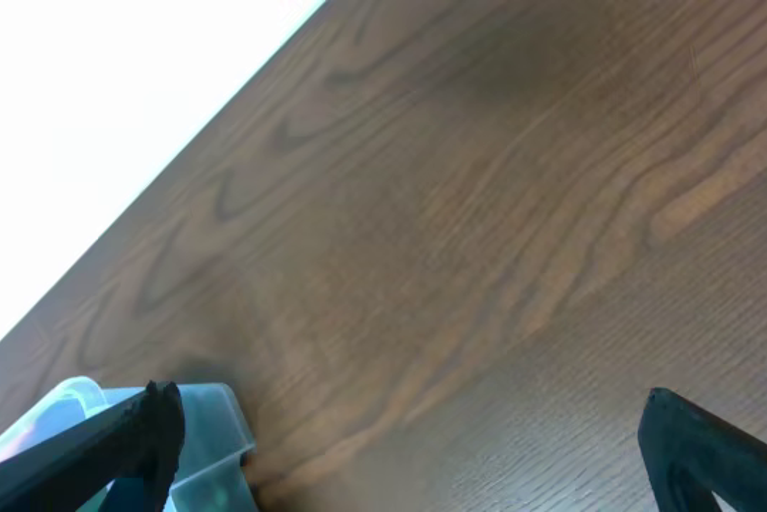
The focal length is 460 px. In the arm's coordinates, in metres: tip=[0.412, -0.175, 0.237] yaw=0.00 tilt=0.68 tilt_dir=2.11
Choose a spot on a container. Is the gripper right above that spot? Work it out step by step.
Container: pixel (205, 425)
Where the gripper would land: (548, 350)
Offset right in the image ≈ -0.262 m
Offset up in the image ≈ -0.067 m
Image right, in the arm's axes = (cos(yaw), sin(yaw)) = (cos(0.00), sin(0.00)) = (1.000, 0.000)
Image up, in the arm's axes = (-sin(yaw), cos(yaw)) = (0.000, 1.000)
Move = offset right * image right + offset up * image up = -0.262 * (1.000, 0.000) + (-0.067) * (0.000, 1.000) = (-0.262, -0.067) m
New position = tip + move = (0.412, -0.175) + (-0.262, -0.067) = (0.150, -0.242) m
Length of the move = sqrt((-0.262)^2 + (-0.067)^2) = 0.270 m
Lined up (within 0.02 m)? 0.270 >= 0.02, so no
